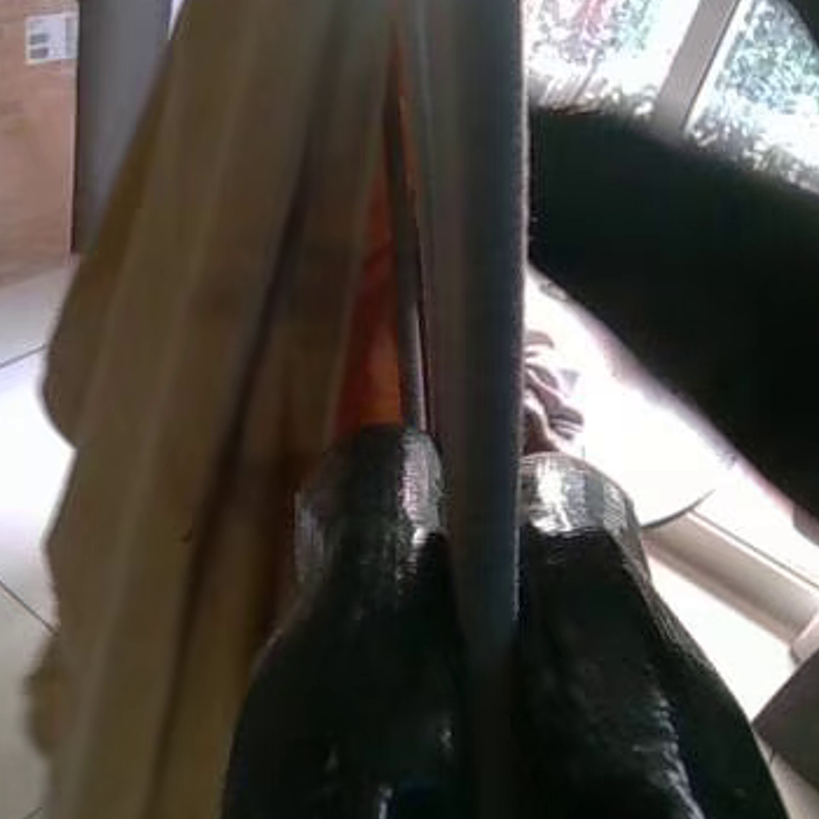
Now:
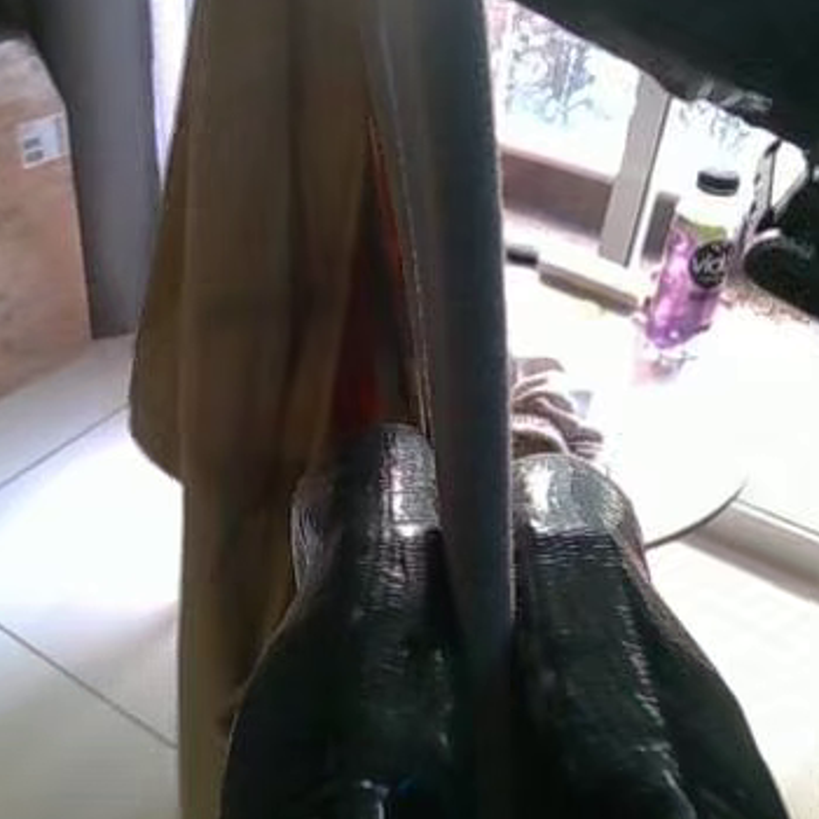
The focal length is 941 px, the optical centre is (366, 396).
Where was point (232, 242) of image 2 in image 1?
moved
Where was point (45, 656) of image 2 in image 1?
out of view
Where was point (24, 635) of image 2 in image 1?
out of view
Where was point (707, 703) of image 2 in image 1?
on the gripper
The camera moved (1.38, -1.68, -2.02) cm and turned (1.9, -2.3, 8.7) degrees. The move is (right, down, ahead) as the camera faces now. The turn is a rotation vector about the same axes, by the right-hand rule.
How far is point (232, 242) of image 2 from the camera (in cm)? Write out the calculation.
Same point in image 1: it moved, so can't triangulate
Depth by eye ≈ 13.4 cm
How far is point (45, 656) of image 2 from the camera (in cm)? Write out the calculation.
Same point in image 1: out of view, so can't triangulate
Depth by eye ≈ 107.7 cm
